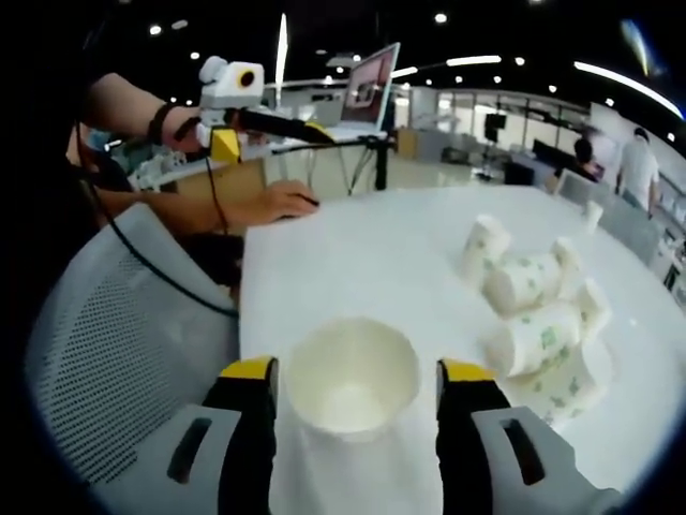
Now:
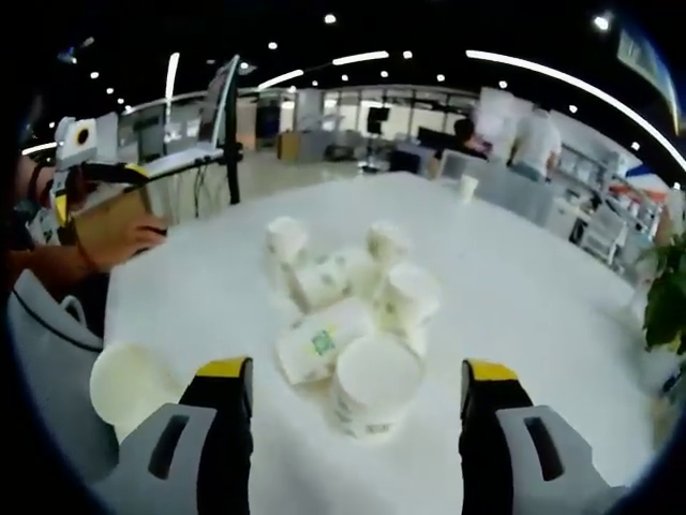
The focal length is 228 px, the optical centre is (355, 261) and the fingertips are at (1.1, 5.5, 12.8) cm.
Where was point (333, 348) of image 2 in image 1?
[554, 344]
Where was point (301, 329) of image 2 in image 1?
[531, 324]
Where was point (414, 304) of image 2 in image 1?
[601, 316]
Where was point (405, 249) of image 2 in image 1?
[579, 267]
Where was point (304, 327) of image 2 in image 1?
[534, 322]
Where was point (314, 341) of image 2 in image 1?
[542, 336]
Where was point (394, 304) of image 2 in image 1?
[588, 314]
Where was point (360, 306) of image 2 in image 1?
[571, 310]
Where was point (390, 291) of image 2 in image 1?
[587, 301]
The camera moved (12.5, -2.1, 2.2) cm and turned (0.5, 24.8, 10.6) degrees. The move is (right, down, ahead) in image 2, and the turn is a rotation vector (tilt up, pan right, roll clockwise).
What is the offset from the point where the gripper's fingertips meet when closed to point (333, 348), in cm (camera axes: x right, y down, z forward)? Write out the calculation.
In image 1: (554, 344)
Lens distortion: too large to triangulate
Depth by eye ~ 16.4 cm
Right of the camera ~ -1.6 cm
Down from the camera ~ 6.6 cm
Offset = (right, down, depth) - fingertips = (-1.6, 6.6, 16.4) - (1.1, 5.5, 12.8) = (-2.7, 1.1, 3.6) cm
Would the fingertips close on that exact spot? no
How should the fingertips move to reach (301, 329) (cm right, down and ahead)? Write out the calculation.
In image 1: (531, 324)
Lens distortion: too large to triangulate
Depth by eye ~ 17.2 cm
Right of the camera ~ -4.3 cm
Down from the camera ~ 5.5 cm
Offset = (right, down, depth) - fingertips = (-4.3, 5.5, 17.2) - (1.1, 5.5, 12.8) = (-5.4, 0.0, 4.4) cm
Would the fingertips close on that exact spot? no
